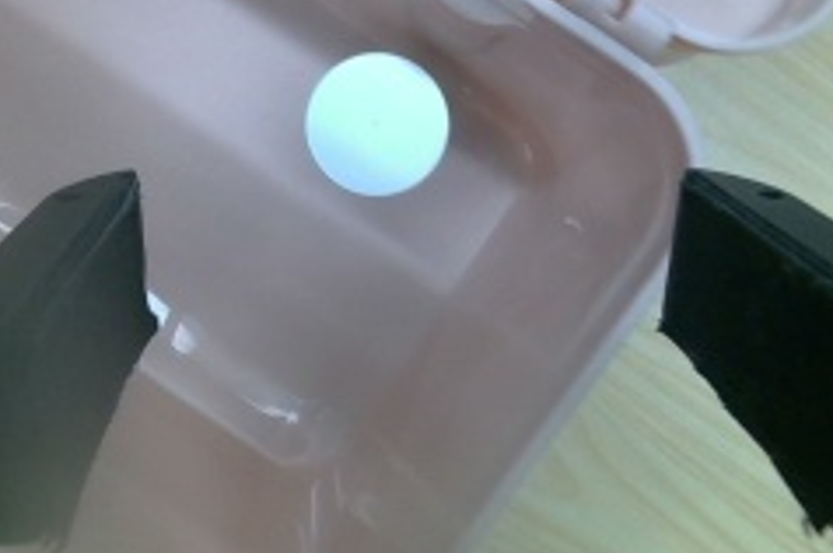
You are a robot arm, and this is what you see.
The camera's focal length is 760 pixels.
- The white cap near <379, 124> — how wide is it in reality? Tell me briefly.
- Width-wise, the white cap near <379, 124> comes in at 4.0 cm.
